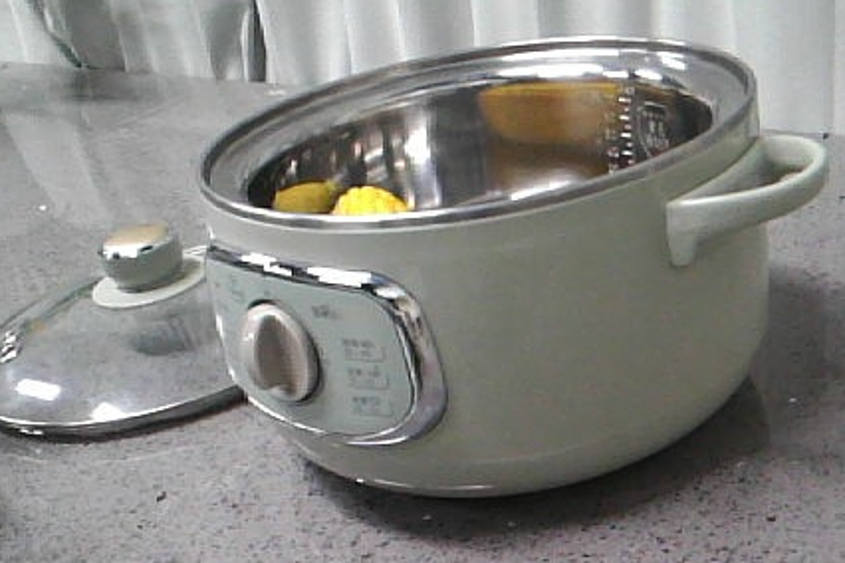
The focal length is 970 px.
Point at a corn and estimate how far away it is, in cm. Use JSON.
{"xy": [367, 199], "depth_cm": 48.2}
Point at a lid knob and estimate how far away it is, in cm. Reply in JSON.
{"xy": [141, 254], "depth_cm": 56.4}
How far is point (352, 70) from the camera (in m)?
0.984
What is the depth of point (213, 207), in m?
0.377
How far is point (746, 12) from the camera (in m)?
0.713
